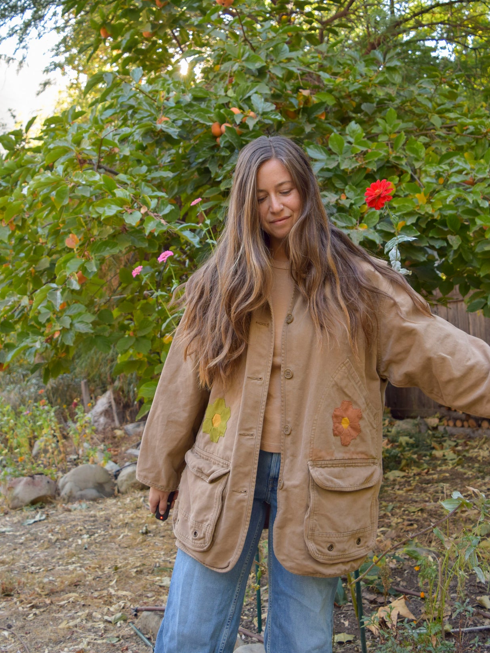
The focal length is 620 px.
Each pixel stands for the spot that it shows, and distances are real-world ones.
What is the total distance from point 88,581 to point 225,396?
1.95 m

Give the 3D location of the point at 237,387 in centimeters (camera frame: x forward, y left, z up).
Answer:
(148, 2, -14)

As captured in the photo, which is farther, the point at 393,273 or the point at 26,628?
the point at 26,628

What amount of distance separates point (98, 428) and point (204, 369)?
535 centimetres

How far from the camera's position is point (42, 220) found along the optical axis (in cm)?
256

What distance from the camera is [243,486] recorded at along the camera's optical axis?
4.51 feet

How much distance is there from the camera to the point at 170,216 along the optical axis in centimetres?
235

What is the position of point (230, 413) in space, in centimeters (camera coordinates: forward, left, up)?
(147, 3, -21)

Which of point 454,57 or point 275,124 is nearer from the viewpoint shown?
point 275,124

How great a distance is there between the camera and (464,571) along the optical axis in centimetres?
232

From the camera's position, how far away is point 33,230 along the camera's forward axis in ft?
8.40

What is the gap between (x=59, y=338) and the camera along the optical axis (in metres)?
2.39

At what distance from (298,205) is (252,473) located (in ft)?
2.10

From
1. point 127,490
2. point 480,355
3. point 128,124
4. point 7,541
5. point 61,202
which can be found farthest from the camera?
point 127,490

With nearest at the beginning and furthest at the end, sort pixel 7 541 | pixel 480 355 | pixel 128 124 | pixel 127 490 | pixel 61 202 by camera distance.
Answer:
pixel 480 355
pixel 61 202
pixel 128 124
pixel 7 541
pixel 127 490

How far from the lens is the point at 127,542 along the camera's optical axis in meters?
3.47

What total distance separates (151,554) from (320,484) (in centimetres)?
221

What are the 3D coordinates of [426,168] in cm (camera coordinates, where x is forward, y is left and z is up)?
(234, -69, 60)

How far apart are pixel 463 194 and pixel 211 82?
1521 mm

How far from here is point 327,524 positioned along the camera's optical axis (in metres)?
1.32

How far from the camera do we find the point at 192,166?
2.74 meters

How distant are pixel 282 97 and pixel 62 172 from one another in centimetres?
107

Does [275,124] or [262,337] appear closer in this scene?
[262,337]
